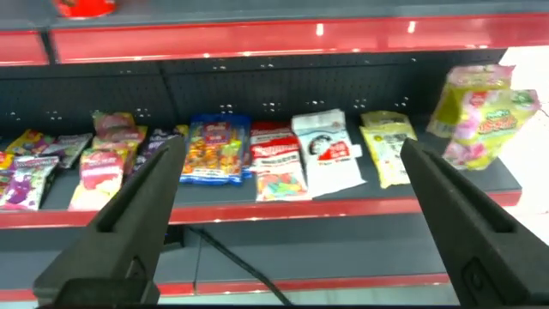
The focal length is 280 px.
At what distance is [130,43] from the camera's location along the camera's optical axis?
13.49 inches

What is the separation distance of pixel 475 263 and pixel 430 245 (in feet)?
3.40

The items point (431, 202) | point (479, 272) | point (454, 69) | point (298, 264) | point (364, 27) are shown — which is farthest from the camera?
point (298, 264)

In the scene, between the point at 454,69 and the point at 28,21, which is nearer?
the point at 28,21

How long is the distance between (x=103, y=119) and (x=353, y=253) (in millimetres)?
873

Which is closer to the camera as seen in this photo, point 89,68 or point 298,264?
point 89,68

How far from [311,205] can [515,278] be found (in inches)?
22.92

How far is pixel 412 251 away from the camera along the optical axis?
37.43 inches

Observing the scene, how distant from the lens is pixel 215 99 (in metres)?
0.76

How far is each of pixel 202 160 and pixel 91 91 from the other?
355mm

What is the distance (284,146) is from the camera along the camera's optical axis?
0.68m

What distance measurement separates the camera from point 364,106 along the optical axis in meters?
0.80

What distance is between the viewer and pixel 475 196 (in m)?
0.09

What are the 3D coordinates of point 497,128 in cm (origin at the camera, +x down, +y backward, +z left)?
(-7.2, -62.1, -49.9)

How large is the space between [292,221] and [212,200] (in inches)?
18.05

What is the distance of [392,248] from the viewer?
957mm

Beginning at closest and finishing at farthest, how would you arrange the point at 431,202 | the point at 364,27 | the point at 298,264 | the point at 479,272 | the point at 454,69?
1. the point at 479,272
2. the point at 431,202
3. the point at 364,27
4. the point at 454,69
5. the point at 298,264

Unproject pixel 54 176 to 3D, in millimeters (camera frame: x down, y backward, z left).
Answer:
(39, -698, 548)

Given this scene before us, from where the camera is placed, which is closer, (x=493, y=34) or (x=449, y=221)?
(x=449, y=221)

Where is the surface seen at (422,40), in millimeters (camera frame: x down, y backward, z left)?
(-149, -346, -184)

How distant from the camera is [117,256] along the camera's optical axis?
7.1 cm

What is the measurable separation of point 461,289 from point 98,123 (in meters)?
0.89

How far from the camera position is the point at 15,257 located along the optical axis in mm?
934
